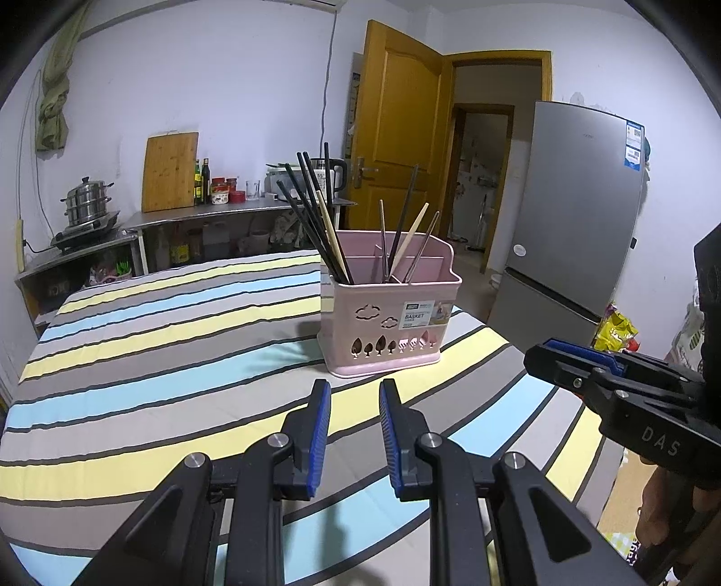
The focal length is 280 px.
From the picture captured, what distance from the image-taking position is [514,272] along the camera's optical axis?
1078mm

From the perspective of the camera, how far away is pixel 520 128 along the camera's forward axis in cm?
210.8

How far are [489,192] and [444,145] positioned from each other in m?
1.869

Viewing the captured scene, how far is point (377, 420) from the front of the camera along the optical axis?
0.846ft

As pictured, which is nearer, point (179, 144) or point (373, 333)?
point (373, 333)

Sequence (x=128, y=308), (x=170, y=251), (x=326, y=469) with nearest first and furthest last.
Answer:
1. (x=326, y=469)
2. (x=128, y=308)
3. (x=170, y=251)

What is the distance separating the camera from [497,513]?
0.051m

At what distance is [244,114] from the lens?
49.31 inches

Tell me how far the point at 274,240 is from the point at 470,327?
146.0cm

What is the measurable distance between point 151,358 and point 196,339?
72 mm

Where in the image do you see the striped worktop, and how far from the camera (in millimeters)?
(157, 360), 283 millimeters

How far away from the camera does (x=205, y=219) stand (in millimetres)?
1333

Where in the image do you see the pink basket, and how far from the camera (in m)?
[382, 329], 0.292 m

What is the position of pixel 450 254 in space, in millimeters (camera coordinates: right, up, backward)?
(114, 72, -325)

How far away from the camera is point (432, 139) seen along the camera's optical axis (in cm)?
172.2

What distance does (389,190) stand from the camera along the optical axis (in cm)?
169.5

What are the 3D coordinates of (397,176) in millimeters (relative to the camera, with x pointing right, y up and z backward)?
(264, 918, -1682)

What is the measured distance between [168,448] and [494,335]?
1.534 feet

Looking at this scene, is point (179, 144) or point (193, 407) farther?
point (179, 144)
